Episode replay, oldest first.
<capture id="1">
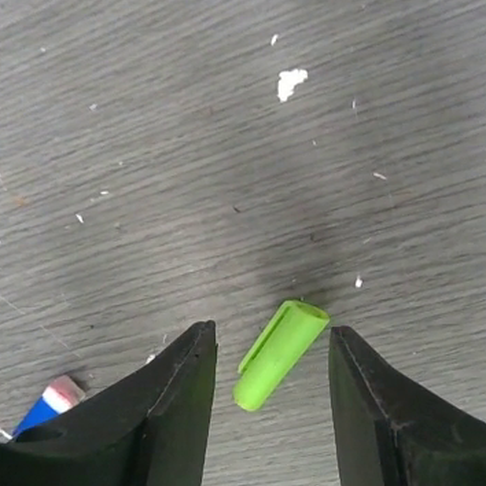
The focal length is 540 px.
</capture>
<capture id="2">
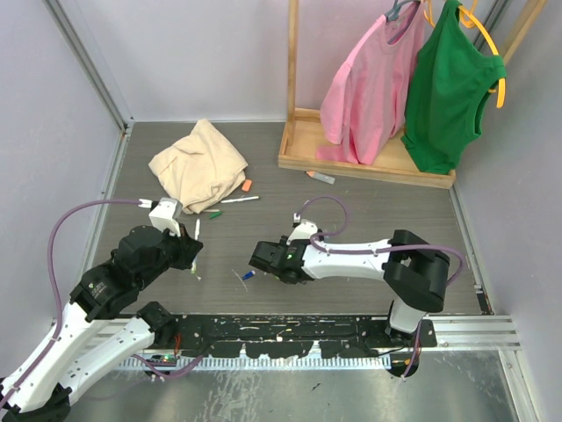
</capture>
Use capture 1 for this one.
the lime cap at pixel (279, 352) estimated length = 0.041 m
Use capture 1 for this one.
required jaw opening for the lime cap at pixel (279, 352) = 0.015 m
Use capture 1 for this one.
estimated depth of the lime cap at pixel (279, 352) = 0.168 m
